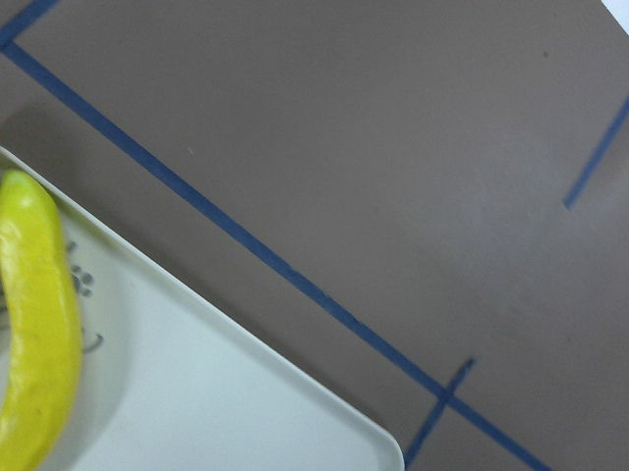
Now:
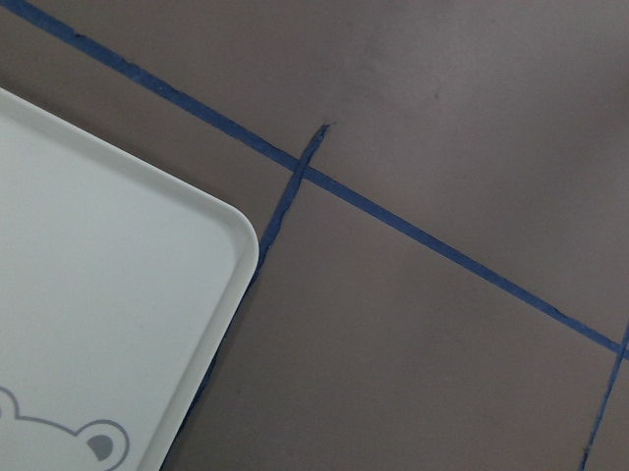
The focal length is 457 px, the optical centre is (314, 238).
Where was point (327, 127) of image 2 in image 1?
[473, 361]
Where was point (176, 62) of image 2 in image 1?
[363, 298]
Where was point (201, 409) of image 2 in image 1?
out of view
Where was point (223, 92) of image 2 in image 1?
[395, 326]
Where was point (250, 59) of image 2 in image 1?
[421, 298]
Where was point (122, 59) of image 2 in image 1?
[323, 293]
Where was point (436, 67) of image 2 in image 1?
[572, 312]
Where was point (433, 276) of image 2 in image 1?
out of view
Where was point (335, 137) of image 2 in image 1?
[478, 371]
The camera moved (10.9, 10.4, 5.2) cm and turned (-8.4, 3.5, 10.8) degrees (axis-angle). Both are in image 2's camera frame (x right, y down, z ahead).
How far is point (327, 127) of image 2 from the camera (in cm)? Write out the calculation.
Same point in image 1: (473, 361)
Lens distortion: small
With the camera's turn undone = (473, 361) rotated by (8.4, -3.5, -10.8) degrees = (452, 262)
Shift in y = 262 - 127 = 135 px
Pixels from centre = 262 - 238 = 24 px
Depth = (focal length * move down - pixels from centre * move ahead) / shift = (457 * 10.4 - 24 * 5.2) / 135 = (4752.8 - 124.8) / 135 = 4628 / 135 = 34.3 cm
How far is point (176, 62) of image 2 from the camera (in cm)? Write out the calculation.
Same point in image 1: (363, 298)
Lens distortion: small
With the camera's turn undone = (363, 298) rotated by (8.4, -3.5, -10.8) degrees = (339, 223)
Shift in x = 339 - 176 = 163 px
Pixels from centre = 339 - 314 = 25 px
Depth = (focal length * move right - pixels from centre * move ahead) / shift = (457 * 10.9 - 25 * 5.2) / 163 = (4981.3 - 130) / 163 = 4851.3 / 163 = 29.8 cm
